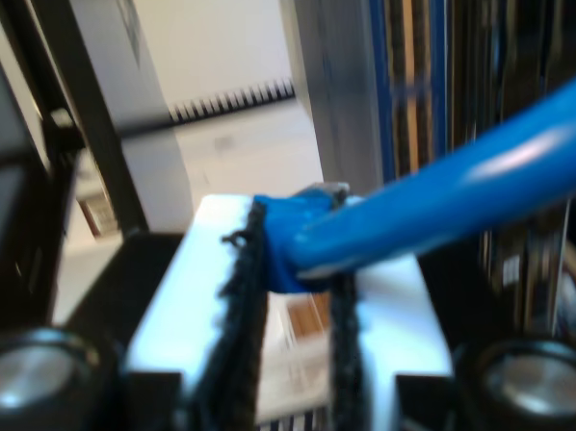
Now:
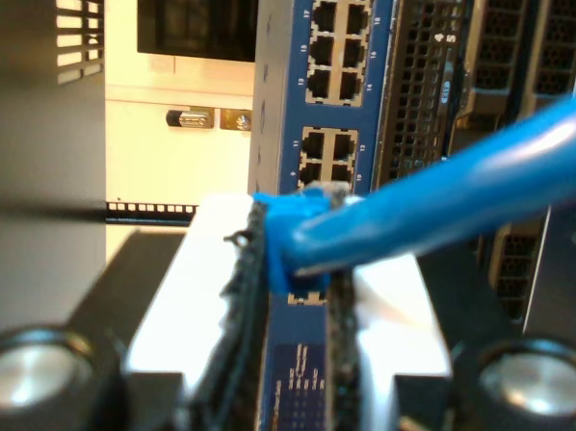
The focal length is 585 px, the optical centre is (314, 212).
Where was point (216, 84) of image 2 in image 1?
out of view
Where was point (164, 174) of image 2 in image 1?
[160, 54]
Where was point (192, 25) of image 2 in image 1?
out of view
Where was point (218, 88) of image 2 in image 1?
out of view
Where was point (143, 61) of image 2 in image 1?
out of view
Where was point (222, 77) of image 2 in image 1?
out of view
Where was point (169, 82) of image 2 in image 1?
out of view
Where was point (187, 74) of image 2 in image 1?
out of view
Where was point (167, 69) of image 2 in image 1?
out of view
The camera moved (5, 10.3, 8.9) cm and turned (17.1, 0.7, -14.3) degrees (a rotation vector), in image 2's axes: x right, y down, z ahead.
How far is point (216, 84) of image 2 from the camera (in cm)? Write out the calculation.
Match in image 1: out of view, so can't triangulate
Depth: about 237.7 cm
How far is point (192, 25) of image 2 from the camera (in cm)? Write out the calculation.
Match in image 1: out of view, so can't triangulate
Depth: about 224.7 cm
